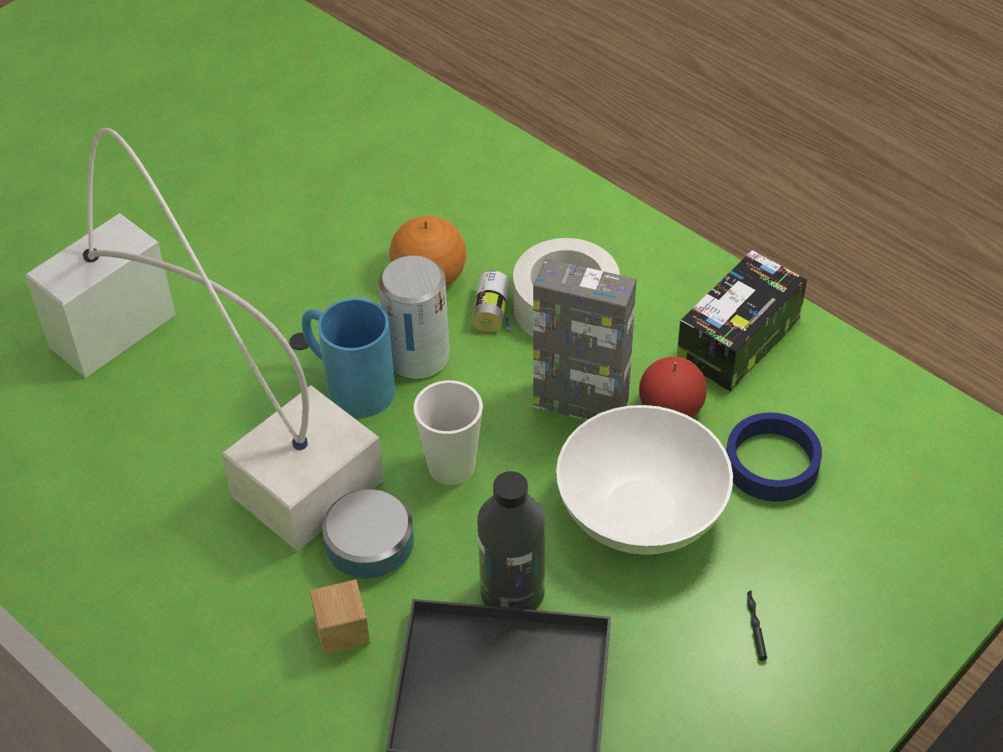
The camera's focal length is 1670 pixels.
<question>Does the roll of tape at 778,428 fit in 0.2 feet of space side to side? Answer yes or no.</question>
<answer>No</answer>
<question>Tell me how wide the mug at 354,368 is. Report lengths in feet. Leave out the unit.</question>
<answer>0.2</answer>
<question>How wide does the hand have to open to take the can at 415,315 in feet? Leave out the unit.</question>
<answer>0.2</answer>
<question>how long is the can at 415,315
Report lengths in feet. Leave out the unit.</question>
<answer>0.4</answer>
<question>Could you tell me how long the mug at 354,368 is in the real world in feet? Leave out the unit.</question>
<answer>0.4</answer>
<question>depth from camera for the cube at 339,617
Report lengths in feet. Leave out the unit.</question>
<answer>4.9</answer>
